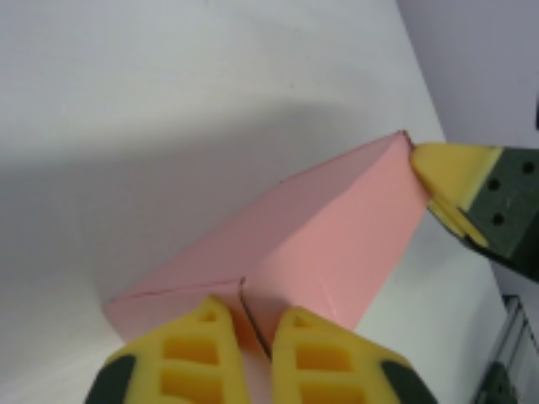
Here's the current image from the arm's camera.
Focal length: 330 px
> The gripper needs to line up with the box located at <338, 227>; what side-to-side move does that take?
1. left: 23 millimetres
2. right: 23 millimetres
2
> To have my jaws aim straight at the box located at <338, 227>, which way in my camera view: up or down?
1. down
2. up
2
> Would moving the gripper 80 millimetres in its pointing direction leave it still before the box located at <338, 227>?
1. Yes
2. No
2
